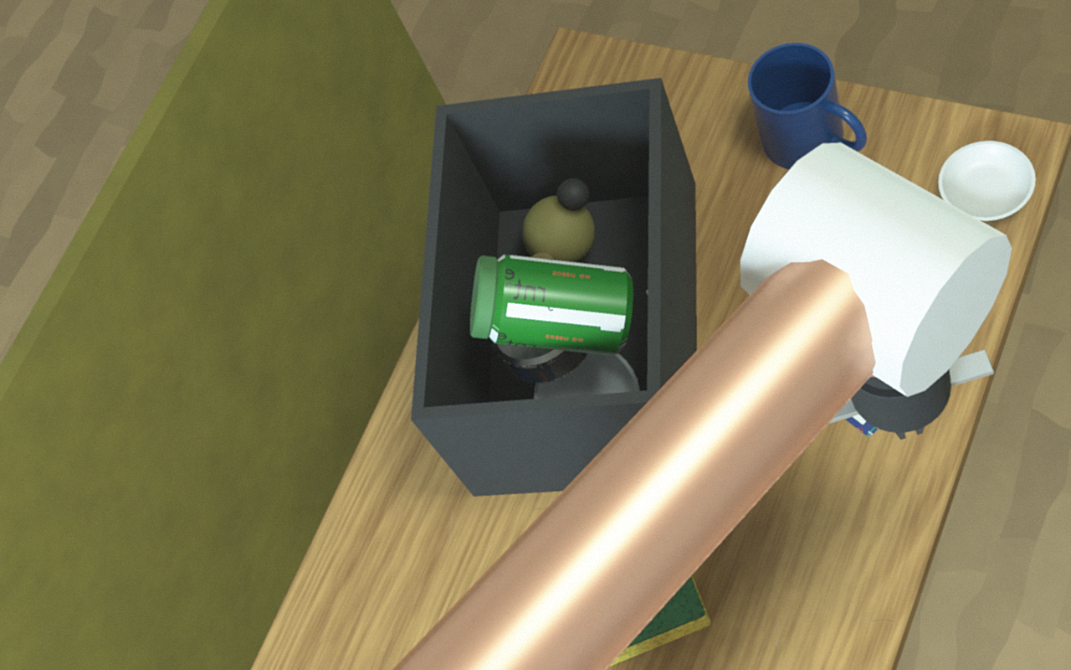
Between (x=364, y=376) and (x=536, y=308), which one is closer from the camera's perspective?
(x=536, y=308)

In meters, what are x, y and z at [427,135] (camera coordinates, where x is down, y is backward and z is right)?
(-0.237, -1.864, -0.127)

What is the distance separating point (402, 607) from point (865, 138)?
0.577m

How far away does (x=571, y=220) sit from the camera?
141.6 cm

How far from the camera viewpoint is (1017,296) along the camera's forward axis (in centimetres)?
135.0

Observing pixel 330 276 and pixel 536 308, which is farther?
pixel 330 276

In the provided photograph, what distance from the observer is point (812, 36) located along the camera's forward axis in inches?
101.78

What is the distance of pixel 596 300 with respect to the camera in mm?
1255

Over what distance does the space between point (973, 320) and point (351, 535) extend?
0.667 meters

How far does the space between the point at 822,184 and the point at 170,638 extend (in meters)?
1.008

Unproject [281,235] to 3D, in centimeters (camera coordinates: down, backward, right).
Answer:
(-10.3, -164.0, -26.5)

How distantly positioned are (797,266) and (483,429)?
428 mm

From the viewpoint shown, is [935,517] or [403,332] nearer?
[935,517]

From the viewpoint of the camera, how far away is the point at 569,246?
4.654ft

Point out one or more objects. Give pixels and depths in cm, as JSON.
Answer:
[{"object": "mug", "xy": [794, 89], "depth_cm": 146.1}, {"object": "ball", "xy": [558, 231], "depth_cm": 141.3}]

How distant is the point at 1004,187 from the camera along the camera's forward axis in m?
1.384

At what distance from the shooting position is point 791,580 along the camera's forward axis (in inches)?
50.38

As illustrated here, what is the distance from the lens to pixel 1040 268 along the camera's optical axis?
2.296 meters
